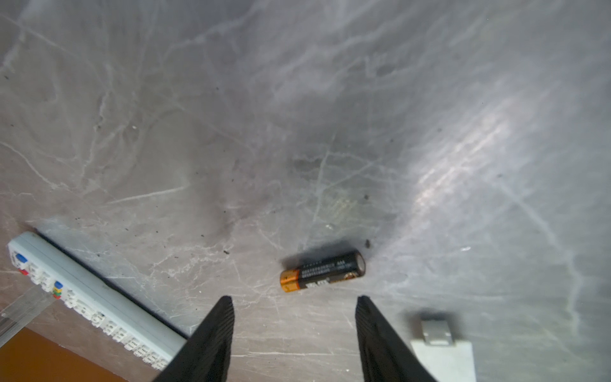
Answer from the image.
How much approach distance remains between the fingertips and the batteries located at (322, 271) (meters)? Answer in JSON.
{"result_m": 0.008}

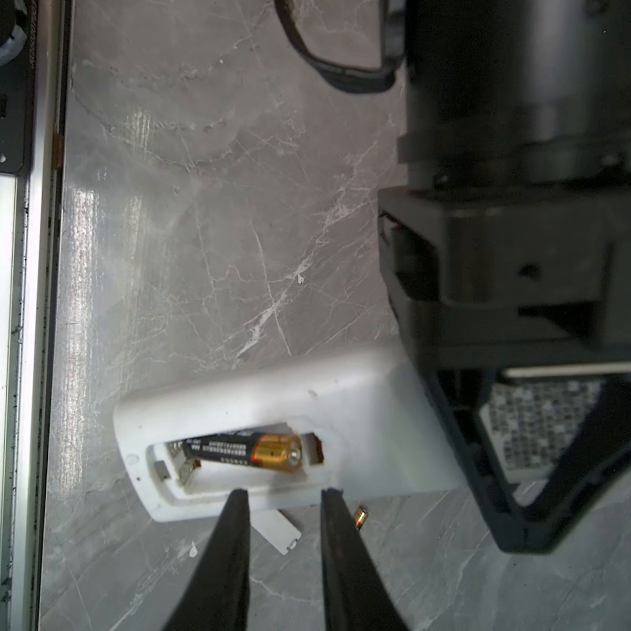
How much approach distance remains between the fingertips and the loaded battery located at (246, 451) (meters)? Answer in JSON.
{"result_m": 0.019}

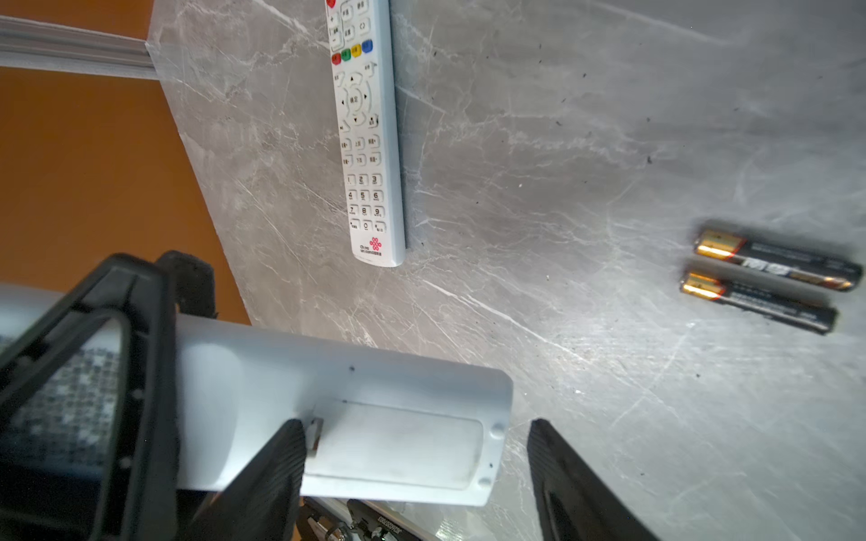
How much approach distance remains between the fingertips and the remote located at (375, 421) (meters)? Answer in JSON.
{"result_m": 0.006}

